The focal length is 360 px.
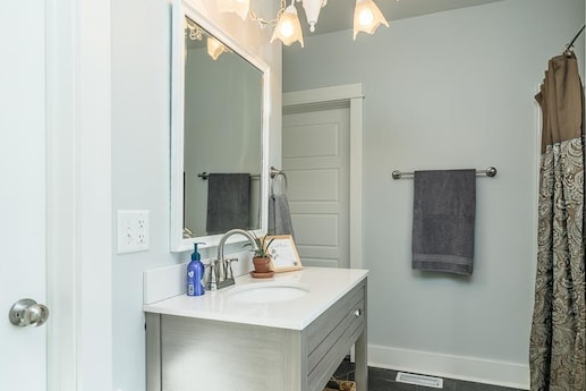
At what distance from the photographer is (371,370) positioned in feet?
8.32

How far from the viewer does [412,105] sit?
102 inches

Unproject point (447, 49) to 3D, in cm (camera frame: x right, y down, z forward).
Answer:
(108, -102, 251)

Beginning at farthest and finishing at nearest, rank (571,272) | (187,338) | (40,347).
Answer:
1. (571,272)
2. (187,338)
3. (40,347)

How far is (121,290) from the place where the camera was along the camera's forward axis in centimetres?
104

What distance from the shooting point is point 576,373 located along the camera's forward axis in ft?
5.31

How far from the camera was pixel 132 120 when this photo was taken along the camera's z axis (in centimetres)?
110

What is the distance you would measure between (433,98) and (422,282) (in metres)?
1.31

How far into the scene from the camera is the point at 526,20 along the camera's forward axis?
2.33 meters

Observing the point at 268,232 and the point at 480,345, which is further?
the point at 480,345

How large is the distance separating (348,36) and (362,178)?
42.9 inches

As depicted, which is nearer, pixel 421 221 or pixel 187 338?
pixel 187 338

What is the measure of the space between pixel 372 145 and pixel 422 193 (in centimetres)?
51

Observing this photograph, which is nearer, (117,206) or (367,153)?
(117,206)

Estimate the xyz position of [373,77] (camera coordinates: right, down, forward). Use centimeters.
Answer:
(61, -88, 270)

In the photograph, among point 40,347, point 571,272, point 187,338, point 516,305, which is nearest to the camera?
point 40,347

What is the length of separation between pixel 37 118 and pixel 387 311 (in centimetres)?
240

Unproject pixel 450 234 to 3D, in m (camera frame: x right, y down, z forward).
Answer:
(1.08, 0.26, 2.41)

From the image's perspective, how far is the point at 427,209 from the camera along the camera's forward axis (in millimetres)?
2477

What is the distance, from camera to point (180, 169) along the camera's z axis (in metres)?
1.25

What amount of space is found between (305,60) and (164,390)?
2509 mm

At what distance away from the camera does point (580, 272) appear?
165 cm

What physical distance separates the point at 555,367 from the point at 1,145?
241 cm
